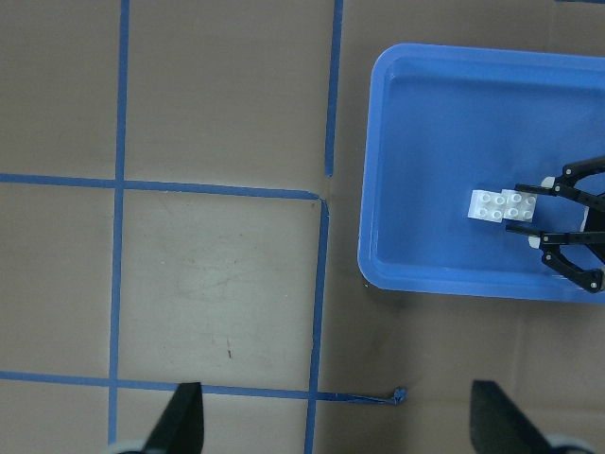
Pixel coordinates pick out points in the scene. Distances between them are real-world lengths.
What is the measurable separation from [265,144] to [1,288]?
35.9 cm

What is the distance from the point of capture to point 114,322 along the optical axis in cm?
52.2

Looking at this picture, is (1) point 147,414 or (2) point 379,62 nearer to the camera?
(2) point 379,62

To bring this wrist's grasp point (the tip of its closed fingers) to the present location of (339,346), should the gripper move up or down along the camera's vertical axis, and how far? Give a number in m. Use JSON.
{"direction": "down", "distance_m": 0.082}

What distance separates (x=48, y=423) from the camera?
53.2 centimetres

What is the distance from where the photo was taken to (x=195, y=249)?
0.515m

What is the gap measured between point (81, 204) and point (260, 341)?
264mm

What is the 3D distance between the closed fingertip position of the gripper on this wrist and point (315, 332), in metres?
0.366

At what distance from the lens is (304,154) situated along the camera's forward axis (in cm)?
50.5

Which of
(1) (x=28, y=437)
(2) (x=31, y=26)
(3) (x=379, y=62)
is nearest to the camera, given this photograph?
(3) (x=379, y=62)

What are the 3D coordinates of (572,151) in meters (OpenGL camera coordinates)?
(0.307, 0.088, -0.502)

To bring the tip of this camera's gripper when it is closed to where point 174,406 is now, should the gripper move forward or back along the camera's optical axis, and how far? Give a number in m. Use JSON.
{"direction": "back", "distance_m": 0.034}

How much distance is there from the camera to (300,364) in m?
0.523

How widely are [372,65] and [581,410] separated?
1.567 feet

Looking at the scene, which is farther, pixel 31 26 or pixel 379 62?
pixel 31 26

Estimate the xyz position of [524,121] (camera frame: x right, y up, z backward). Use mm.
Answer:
(250, 122, -500)

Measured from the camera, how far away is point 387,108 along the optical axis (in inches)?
19.65

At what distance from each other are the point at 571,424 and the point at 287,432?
34.2cm

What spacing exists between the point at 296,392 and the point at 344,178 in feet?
0.860

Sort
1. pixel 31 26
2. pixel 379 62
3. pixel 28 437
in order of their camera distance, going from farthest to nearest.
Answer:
pixel 28 437
pixel 31 26
pixel 379 62

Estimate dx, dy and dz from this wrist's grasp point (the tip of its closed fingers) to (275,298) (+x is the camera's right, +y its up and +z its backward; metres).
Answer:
(-0.047, -0.025, -0.358)

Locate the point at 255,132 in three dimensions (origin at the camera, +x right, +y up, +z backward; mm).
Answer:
(-57, 110, -504)

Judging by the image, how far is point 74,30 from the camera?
0.497 m

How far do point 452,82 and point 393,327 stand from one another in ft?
0.952

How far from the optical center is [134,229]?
0.514 m

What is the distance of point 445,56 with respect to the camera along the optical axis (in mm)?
466
